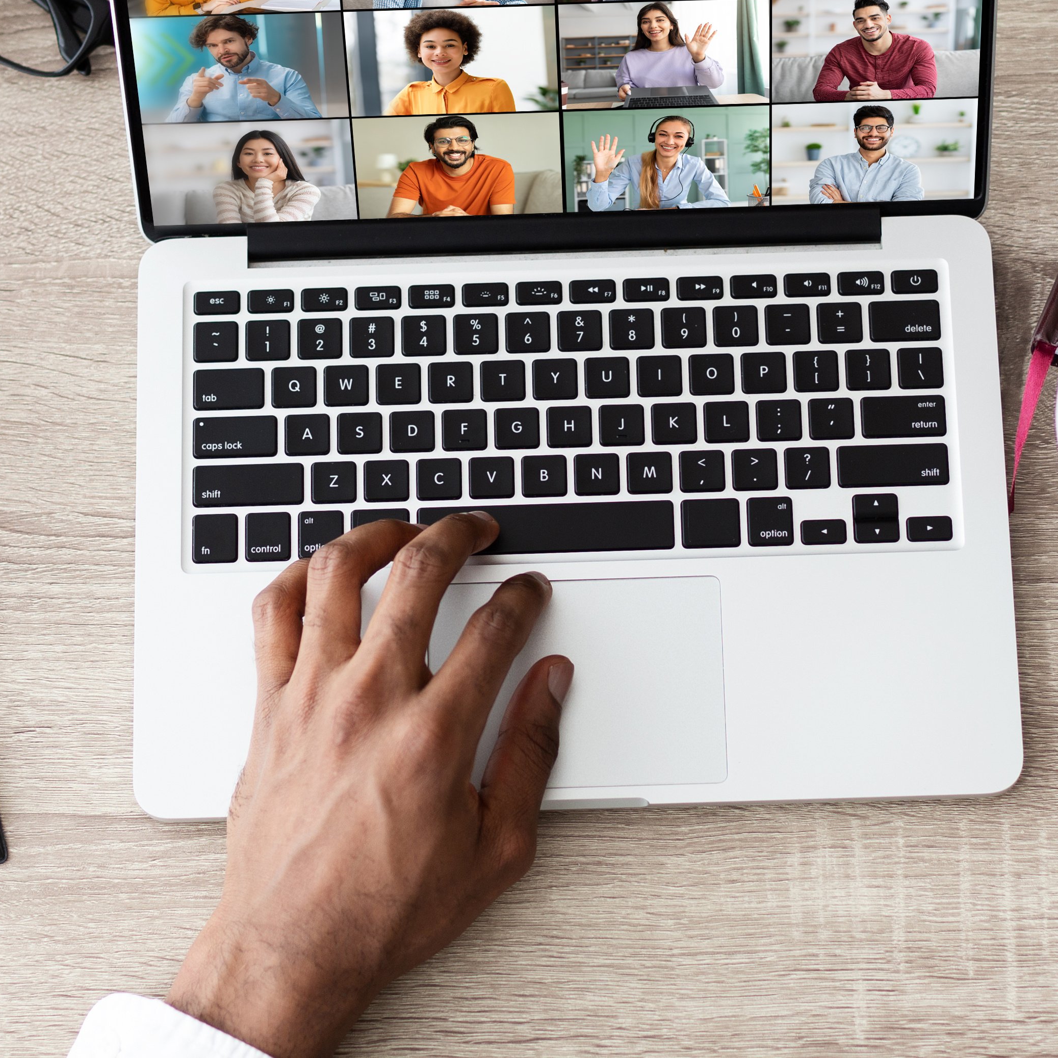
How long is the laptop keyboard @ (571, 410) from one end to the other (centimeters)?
around 27.1 cm

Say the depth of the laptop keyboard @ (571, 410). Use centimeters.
It's roughly 60.5 cm from the lens.

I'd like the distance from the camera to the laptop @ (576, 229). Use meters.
Estimated at 0.616 m.

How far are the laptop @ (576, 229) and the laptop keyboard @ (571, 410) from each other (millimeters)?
Looks like 66 mm.

